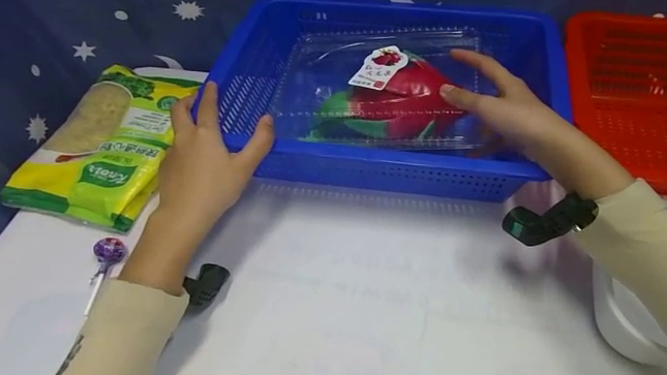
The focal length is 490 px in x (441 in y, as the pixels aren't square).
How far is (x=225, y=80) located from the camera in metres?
0.500

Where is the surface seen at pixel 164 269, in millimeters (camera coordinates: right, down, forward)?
(-127, 69, 386)

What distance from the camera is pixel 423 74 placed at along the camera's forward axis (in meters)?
0.497

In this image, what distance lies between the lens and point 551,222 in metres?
0.364

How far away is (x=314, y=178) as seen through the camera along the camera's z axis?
21.36 inches

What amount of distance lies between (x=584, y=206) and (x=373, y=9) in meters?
0.369

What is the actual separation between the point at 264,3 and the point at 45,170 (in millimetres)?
306

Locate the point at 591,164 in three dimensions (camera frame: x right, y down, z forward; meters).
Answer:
(0.187, -0.019, 0.343)

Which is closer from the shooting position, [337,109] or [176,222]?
[176,222]

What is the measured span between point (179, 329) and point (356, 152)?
9.75 inches

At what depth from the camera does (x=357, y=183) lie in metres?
0.533

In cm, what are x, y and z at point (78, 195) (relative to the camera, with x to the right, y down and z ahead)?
(-25.3, 0.9, 51.8)

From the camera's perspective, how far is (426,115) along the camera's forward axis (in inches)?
18.96

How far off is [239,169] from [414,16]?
32.0 cm

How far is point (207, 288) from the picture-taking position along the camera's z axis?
435 mm

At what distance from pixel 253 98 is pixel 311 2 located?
0.501ft

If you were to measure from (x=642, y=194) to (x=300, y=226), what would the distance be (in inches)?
12.09

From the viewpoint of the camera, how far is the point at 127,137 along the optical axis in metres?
0.553

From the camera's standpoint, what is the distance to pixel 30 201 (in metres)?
0.524
